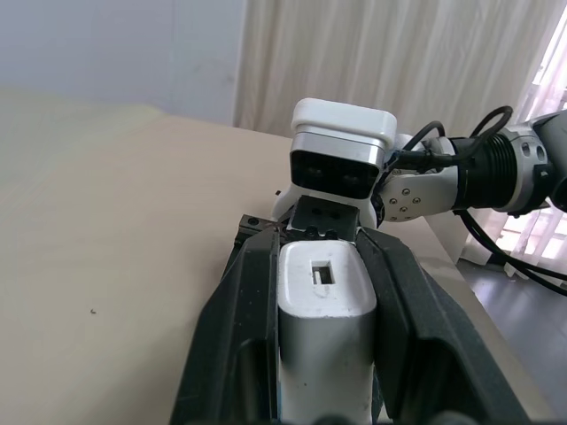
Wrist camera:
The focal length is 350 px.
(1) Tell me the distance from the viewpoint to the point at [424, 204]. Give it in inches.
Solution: 10.8 in
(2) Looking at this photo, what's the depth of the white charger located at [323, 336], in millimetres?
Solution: 73 mm
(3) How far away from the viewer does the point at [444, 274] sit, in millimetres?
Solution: 302 mm
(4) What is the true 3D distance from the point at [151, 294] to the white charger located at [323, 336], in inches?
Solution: 7.5 in
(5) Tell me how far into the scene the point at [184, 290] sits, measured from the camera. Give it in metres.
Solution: 0.242 m
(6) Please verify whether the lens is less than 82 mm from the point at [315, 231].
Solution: No
